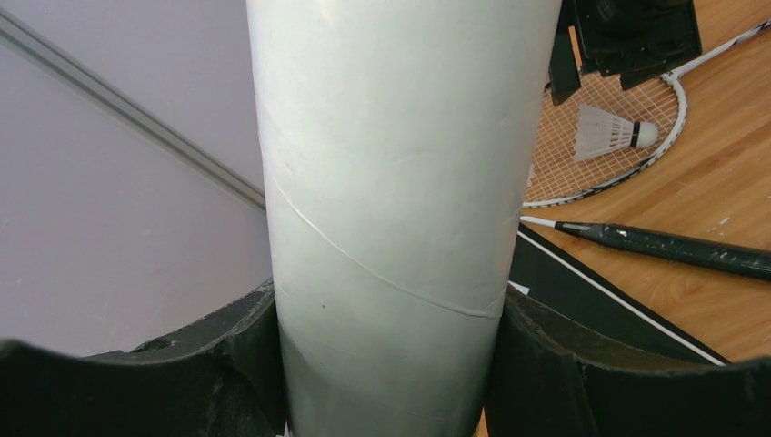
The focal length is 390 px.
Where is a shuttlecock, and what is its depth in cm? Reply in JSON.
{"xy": [605, 134], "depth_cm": 40.5}
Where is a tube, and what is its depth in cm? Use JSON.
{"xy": [400, 81], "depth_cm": 6.1}
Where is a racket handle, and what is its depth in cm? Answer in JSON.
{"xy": [745, 261], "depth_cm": 30.0}
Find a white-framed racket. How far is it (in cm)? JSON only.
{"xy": [565, 181], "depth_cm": 44.9}
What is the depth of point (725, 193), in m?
0.352
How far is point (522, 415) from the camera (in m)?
0.090
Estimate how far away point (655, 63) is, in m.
0.312
